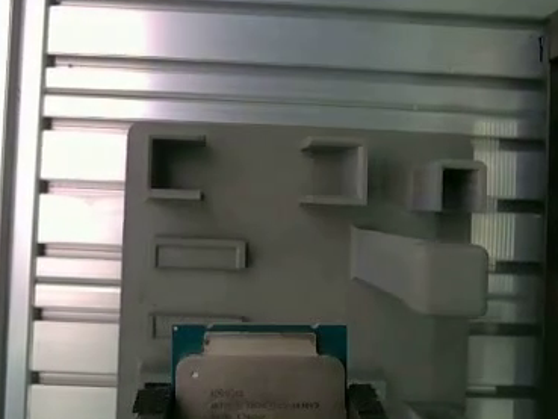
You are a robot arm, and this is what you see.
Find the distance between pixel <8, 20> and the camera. 14.1 inches
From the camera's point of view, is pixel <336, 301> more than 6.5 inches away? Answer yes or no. yes
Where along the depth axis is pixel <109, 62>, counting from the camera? 14.6 inches
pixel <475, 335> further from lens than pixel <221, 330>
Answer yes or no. yes
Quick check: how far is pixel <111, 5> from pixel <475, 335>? 12.4 inches
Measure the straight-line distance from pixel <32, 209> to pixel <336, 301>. 7.9 inches
